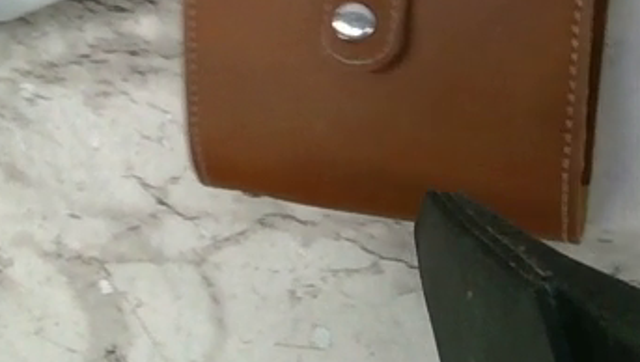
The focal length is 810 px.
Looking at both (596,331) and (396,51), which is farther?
(396,51)

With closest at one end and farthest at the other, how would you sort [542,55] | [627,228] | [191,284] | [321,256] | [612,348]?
[612,348] → [542,55] → [627,228] → [321,256] → [191,284]

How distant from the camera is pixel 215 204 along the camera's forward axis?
0.836 ft

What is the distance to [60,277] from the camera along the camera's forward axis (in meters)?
0.29

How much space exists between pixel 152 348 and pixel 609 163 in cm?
16.3

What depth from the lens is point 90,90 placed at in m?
0.26

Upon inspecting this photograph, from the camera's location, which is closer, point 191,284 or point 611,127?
point 611,127

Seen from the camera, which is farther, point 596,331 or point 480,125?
point 480,125

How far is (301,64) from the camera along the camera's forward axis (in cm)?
20.5

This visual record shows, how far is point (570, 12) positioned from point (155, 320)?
0.17 metres

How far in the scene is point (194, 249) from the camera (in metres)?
0.26

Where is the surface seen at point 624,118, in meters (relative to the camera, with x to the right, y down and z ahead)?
(0.071, -0.015, 0.199)

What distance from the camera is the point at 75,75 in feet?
0.86

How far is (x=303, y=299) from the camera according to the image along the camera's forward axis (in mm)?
251

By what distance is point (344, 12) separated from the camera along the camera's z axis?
0.19 m

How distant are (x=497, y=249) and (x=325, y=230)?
0.13 m

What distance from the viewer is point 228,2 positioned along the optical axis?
0.21m

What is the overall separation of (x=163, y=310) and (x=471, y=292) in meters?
0.17

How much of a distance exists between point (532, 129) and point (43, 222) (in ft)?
0.59

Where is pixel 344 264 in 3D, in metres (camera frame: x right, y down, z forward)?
(0.006, 0.024, 0.242)

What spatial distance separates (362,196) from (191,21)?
6.6 centimetres

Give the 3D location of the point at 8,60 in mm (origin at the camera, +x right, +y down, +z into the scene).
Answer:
(-110, -42, 274)

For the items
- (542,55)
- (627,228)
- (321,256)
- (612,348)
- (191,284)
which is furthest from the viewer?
(191,284)
